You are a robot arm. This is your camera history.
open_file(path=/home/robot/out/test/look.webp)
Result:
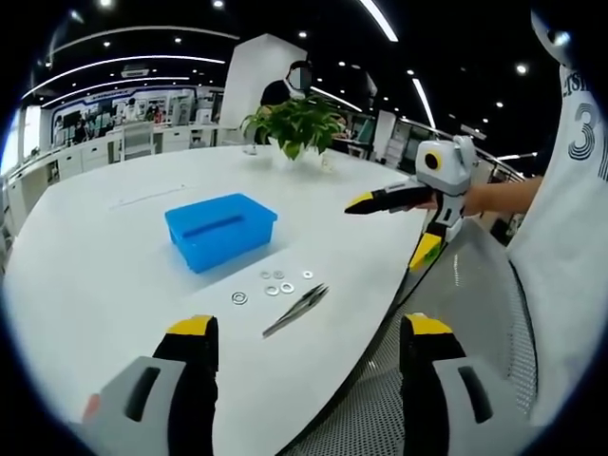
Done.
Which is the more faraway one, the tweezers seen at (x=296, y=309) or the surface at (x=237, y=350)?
Probably the tweezers seen at (x=296, y=309).
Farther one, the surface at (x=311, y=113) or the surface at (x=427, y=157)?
Farther: the surface at (x=311, y=113)
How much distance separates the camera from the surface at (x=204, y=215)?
34.3 centimeters from the camera.
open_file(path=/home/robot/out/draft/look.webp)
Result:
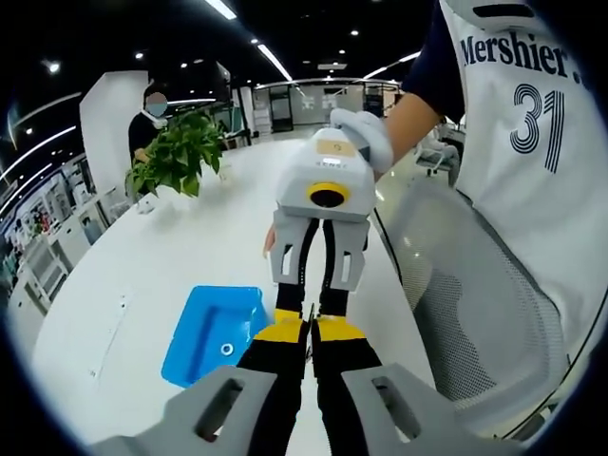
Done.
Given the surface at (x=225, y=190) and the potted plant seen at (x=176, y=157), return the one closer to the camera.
It looks like the potted plant seen at (x=176, y=157) is nearer.
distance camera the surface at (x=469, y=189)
Estimated at 23.8 centimeters.
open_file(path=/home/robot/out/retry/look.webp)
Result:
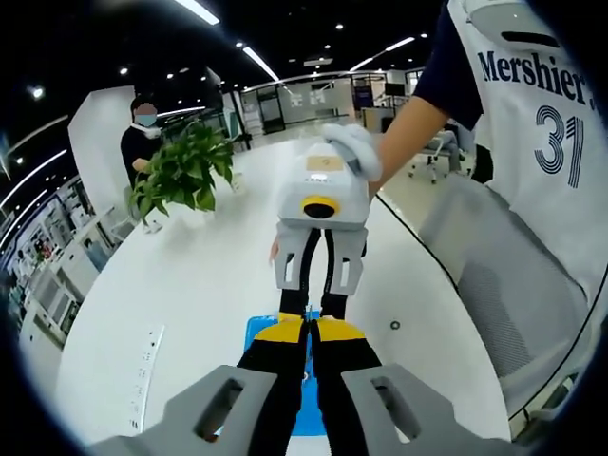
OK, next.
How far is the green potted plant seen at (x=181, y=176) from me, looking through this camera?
It's roughly 46.4 centimeters from the lens.
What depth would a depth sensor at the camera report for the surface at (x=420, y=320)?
The depth is 25.5 centimeters.
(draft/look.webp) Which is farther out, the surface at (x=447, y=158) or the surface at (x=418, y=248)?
I think the surface at (x=447, y=158).
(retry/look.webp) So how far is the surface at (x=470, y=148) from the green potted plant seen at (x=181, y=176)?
Around 386.8 centimeters.
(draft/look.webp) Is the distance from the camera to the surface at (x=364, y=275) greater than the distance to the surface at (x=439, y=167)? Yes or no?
No
